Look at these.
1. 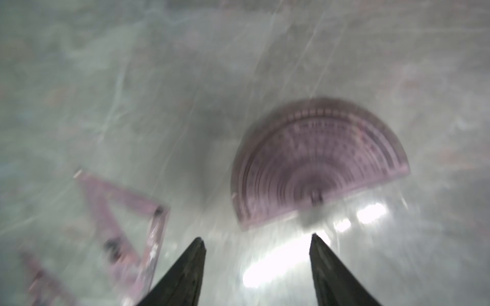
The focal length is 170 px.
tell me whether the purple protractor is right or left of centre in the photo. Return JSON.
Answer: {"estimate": "right"}
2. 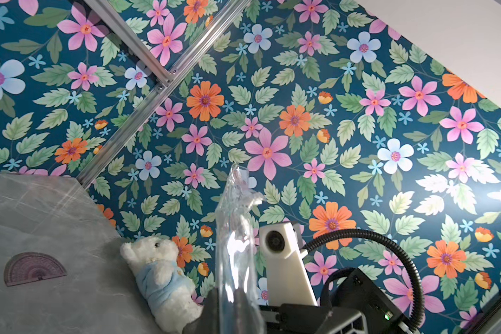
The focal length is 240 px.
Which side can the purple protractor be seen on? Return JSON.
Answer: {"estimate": "left"}
